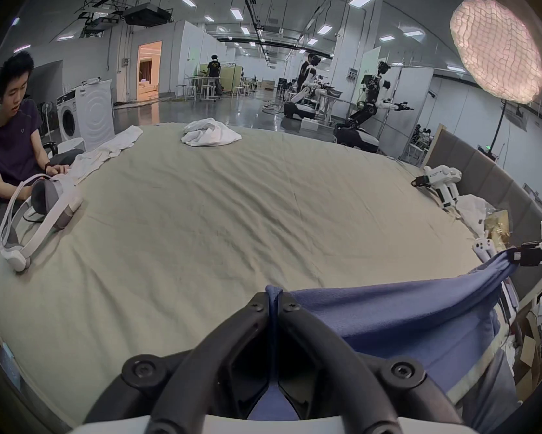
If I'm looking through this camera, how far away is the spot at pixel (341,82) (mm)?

4250 mm

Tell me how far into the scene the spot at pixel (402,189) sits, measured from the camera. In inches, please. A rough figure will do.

26 in

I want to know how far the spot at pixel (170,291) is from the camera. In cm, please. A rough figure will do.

22 cm

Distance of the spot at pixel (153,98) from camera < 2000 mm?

no

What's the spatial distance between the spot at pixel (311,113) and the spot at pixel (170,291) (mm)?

4019 mm

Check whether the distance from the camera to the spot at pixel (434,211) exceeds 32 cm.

yes

